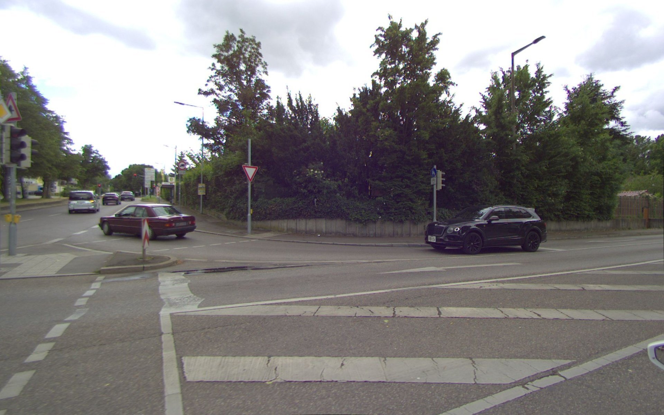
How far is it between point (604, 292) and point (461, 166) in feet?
43.5

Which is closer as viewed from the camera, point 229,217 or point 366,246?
point 366,246

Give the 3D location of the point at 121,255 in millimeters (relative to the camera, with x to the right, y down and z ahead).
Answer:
(-5255, 1066, 8406)

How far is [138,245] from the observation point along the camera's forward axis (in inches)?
423

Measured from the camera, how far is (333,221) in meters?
16.5

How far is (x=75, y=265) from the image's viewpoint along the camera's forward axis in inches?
303

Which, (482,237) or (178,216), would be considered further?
(178,216)

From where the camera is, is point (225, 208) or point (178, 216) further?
point (225, 208)

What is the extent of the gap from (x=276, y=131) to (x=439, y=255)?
10.3 m

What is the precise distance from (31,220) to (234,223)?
10.5m

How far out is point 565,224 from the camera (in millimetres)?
24911

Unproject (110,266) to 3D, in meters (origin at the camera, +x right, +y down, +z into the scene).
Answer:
(-5.11, 1.23, 7.77)

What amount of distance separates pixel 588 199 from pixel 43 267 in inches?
1229

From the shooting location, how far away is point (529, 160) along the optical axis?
22.2m

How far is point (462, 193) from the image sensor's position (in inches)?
737

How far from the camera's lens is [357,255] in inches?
393

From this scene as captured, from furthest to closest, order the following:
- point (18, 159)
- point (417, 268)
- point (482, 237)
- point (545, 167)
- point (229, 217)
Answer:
1. point (545, 167)
2. point (229, 217)
3. point (482, 237)
4. point (18, 159)
5. point (417, 268)

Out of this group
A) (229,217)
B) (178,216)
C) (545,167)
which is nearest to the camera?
(178,216)

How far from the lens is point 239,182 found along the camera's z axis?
18601mm

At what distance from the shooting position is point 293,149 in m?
16.9

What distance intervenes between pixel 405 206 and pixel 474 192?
493 cm

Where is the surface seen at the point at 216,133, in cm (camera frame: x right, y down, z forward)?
(-781, -488, 2258)

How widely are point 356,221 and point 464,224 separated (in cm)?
583
